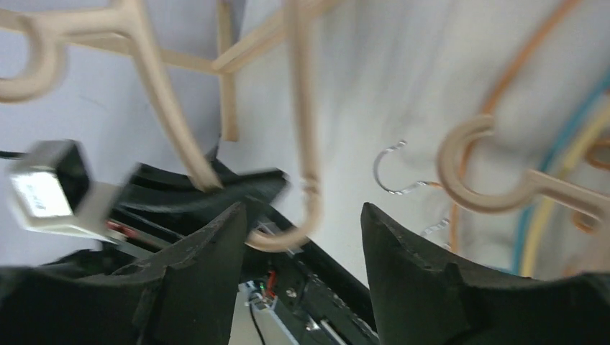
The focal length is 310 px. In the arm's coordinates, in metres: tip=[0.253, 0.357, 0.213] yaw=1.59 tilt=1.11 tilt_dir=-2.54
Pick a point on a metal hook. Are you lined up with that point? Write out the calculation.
Metal hook: at (399, 192)
Where the gripper would land, going straight down: (448, 186)
Error right in the image ≈ -0.070 m
Error up in the image ≈ -0.014 m
Image right, in the arm's axes = (cos(yaw), sin(yaw)) = (cos(1.59), sin(1.59)) = (-0.019, 1.000)
Image up, in the arm's axes = (-sin(yaw), cos(yaw)) = (-1.000, -0.019)
Move = error right * image right + error up * image up = -0.070 * (-0.019, 1.000) + (-0.014) * (-1.000, -0.019) = (0.015, -0.070) m
Target = tip + move = (0.253, 0.357) + (0.015, -0.070) = (0.268, 0.287) m
Distance to move = sqrt(0.015^2 + (-0.070)^2) = 0.072 m
Lined up (within 0.02 m)? 0.072 >= 0.02, so no
